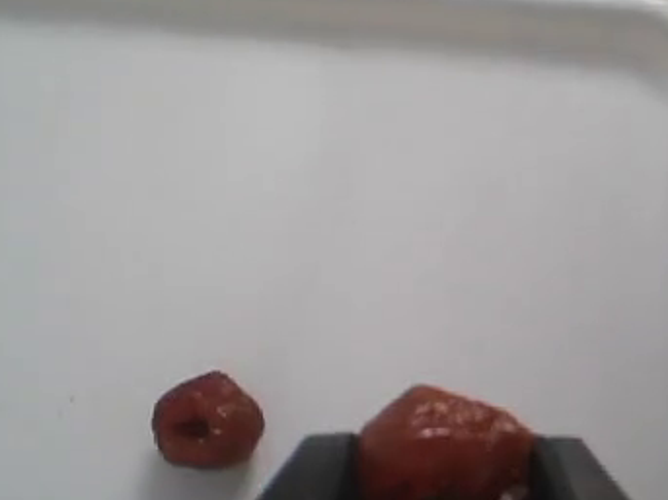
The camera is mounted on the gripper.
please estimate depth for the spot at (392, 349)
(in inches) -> 10.1 in
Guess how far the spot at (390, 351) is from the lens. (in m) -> 0.255 m
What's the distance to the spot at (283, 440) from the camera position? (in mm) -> 251 mm
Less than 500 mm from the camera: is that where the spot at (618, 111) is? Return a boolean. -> true
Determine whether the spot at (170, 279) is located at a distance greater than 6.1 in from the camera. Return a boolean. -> true
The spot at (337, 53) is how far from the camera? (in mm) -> 278 mm
